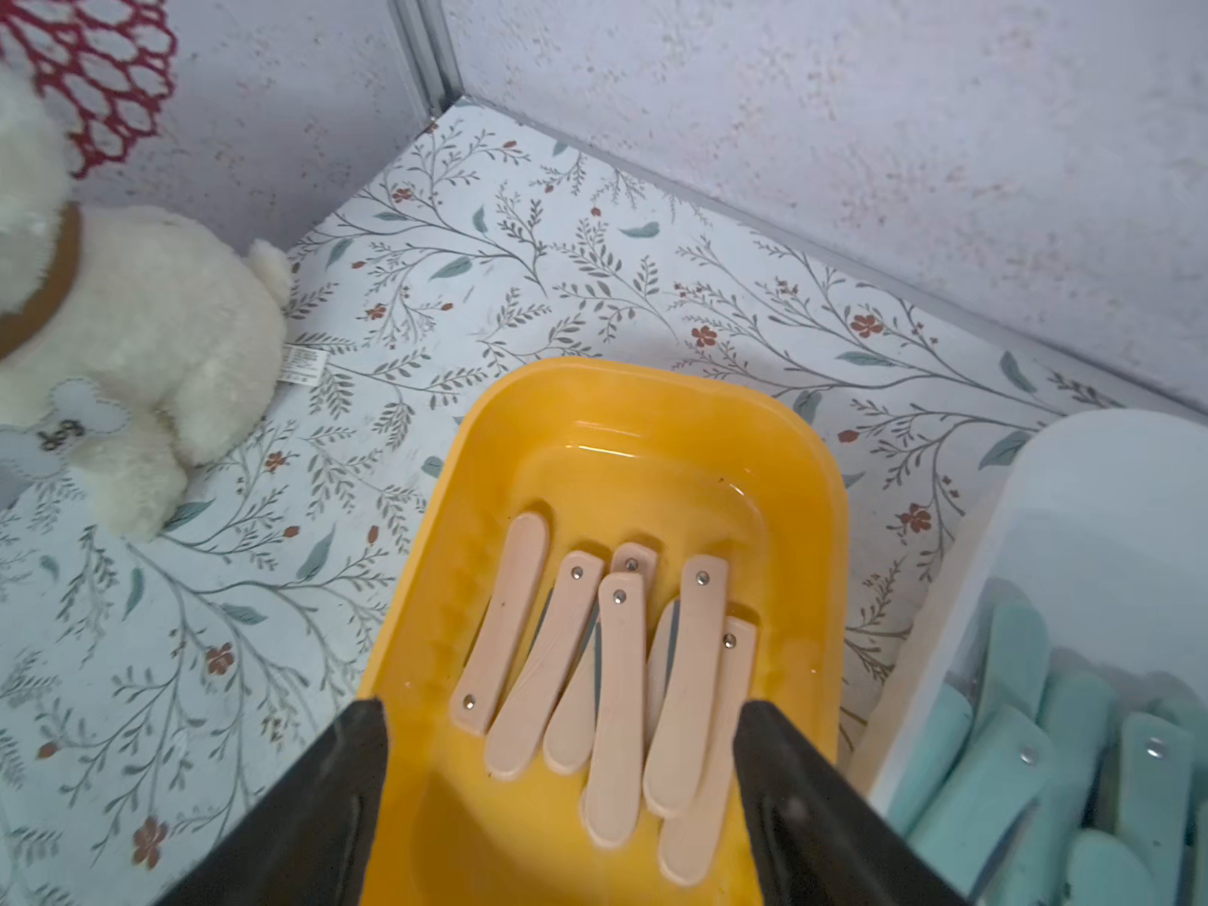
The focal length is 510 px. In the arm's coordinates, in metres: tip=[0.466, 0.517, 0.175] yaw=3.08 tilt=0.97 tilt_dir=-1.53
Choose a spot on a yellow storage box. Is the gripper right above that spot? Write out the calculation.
Yellow storage box: at (626, 376)
Where the gripper would land: (610, 736)
Offset right in the image ≈ 0.016 m
Offset up in the image ≈ 0.137 m
Image right, in the arm's axes = (cos(yaw), sin(yaw)) = (cos(3.08), sin(3.08)) = (-0.998, 0.062)
Image up, in the arm's axes = (-sin(yaw), cos(yaw)) = (-0.062, -0.998)
Move = offset right · image right + offset up · image up = 0.016 · (-0.998, 0.062) + 0.137 · (-0.062, -0.998) = (-0.024, -0.136) m
Goal = tip + move = (0.466, 0.517) + (-0.024, -0.136) = (0.442, 0.381) m
Length of the move = √((-0.024)² + (-0.136)²) = 0.138 m
Lined up (within 0.02 m)? 0.138 ≥ 0.02, so no
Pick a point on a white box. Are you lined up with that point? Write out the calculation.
White box: at (1137, 487)
Where the gripper would land: (610, 736)
Offset right in the image ≈ 0.226 m
Offset up in the image ≈ 0.088 m
Image right, in the arm's axes = (cos(yaw), sin(yaw)) = (cos(3.08), sin(3.08)) = (-0.998, 0.062)
Image up, in the arm's axes = (-sin(yaw), cos(yaw)) = (-0.062, -0.998)
Move = offset right · image right + offset up · image up = 0.226 · (-0.998, 0.062) + 0.088 · (-0.062, -0.998) = (-0.231, -0.074) m
Goal = tip + move = (0.466, 0.517) + (-0.231, -0.074) = (0.235, 0.443) m
Length of the move = √((-0.231)² + (-0.074)²) = 0.243 m
Lined up (within 0.02 m)? 0.243 ≥ 0.02, so no
